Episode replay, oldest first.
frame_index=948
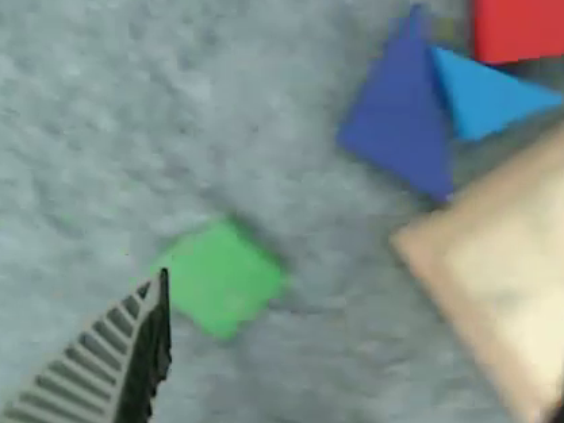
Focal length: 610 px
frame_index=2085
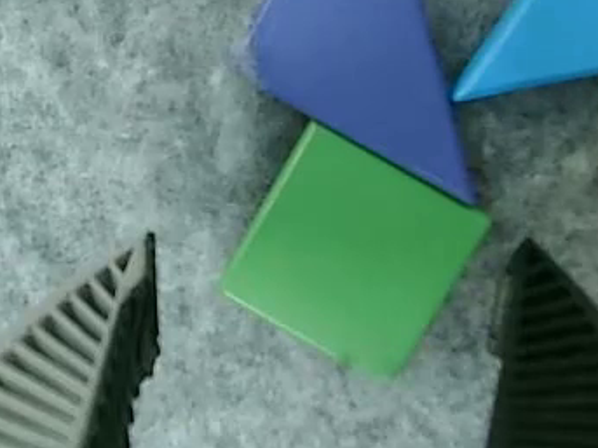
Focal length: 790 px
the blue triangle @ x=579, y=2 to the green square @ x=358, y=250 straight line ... 5.4 centimeters
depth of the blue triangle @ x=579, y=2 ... 12.8 centimeters
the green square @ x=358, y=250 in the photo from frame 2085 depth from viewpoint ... 13.6 centimeters
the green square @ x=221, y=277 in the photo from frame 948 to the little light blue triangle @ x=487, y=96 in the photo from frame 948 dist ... 10.6 centimeters
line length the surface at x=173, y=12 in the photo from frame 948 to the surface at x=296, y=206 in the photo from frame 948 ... 7.7 centimeters
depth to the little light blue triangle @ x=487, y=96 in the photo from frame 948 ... 20.3 centimeters
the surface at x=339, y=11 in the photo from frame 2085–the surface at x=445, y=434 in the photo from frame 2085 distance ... 8.1 centimeters
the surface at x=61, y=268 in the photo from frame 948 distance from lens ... 21.2 centimeters
